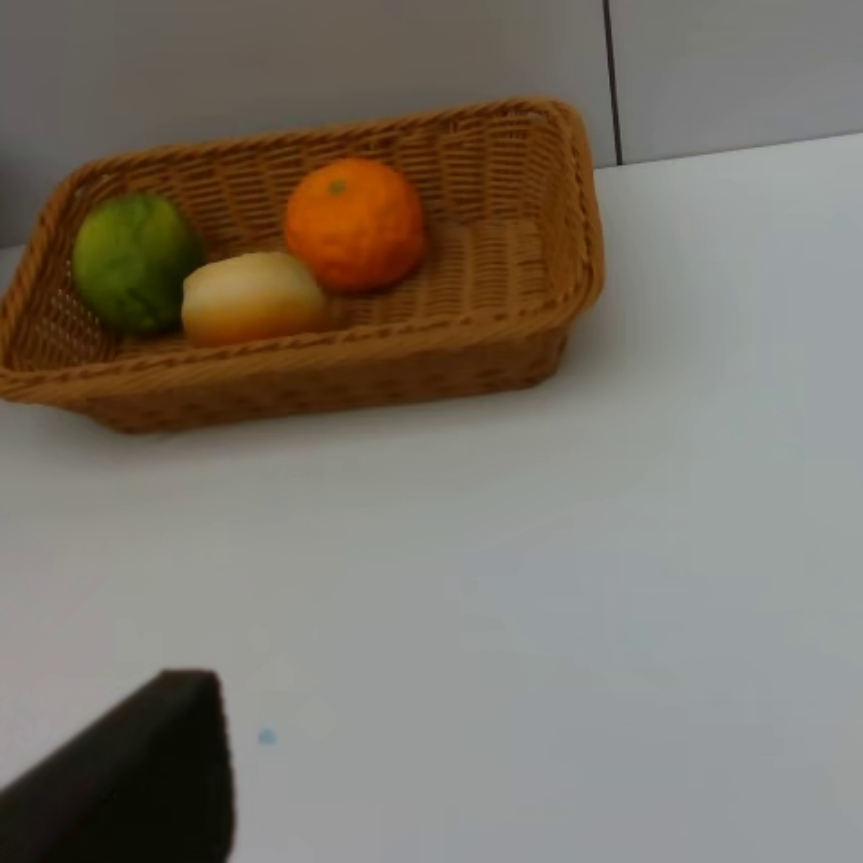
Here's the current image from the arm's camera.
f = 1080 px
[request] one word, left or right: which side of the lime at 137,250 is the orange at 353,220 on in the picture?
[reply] right
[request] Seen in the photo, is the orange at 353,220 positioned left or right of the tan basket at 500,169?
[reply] left
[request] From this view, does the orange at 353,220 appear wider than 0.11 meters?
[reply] nope
